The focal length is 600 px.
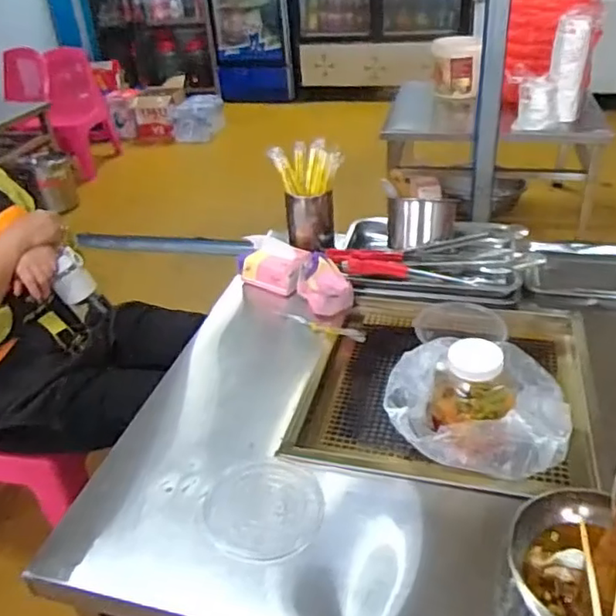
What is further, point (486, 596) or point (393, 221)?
point (393, 221)

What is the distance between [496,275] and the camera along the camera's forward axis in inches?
44.25

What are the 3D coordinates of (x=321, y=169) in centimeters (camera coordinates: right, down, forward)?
(2.7, -27.5, 117.1)

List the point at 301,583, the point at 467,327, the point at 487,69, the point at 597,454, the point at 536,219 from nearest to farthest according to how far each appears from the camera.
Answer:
1. the point at 301,583
2. the point at 597,454
3. the point at 467,327
4. the point at 487,69
5. the point at 536,219

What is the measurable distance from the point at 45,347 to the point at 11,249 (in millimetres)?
197

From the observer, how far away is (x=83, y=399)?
3.783 ft

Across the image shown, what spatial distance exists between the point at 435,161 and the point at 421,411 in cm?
196.9

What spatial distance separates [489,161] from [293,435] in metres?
1.453

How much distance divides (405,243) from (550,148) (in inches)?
63.32

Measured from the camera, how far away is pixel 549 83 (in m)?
1.956

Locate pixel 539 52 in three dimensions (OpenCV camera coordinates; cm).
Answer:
(84.2, -92.7, 209.5)

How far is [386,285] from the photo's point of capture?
1.096 m

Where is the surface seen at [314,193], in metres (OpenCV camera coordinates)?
(0.013, -0.227, 1.170)

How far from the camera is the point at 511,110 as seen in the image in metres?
2.039

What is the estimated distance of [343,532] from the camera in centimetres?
72.9

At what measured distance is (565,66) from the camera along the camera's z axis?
1.921m

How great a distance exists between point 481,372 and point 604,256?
0.576 metres

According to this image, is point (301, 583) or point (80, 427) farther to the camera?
point (80, 427)

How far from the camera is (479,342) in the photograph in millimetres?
790

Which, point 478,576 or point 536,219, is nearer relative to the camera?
point 478,576

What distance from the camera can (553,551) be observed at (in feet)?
2.099

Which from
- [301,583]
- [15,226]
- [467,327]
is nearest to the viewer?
[301,583]

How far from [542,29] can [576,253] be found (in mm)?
1305
